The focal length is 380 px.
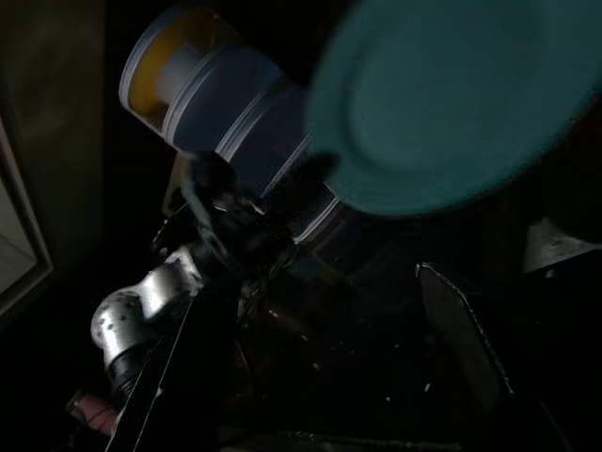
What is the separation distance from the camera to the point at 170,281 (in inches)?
13.41

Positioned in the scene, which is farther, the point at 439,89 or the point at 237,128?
the point at 237,128

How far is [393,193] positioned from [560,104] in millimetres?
103

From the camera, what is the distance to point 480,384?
73 millimetres

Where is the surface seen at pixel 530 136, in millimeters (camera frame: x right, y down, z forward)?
(121, -42, 201)

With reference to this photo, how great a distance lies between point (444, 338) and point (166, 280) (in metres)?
0.30

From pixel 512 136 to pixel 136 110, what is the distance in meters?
0.63

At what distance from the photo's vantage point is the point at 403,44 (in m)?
0.28

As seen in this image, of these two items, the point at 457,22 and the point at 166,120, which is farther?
the point at 166,120

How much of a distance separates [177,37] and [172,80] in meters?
0.07

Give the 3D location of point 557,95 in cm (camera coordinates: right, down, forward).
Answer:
(13.0, -6.0, 19.2)

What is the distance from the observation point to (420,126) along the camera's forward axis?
0.845 feet

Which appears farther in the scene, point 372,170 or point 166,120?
point 166,120

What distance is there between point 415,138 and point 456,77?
0.145ft

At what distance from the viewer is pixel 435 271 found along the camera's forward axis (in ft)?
0.32

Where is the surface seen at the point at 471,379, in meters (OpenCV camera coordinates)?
(0.035, 0.032, 0.076)

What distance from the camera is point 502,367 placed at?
6.9cm

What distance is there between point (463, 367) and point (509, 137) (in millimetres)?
170

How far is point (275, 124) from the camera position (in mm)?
680

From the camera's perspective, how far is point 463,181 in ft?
0.73

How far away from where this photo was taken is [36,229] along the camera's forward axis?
1050 mm
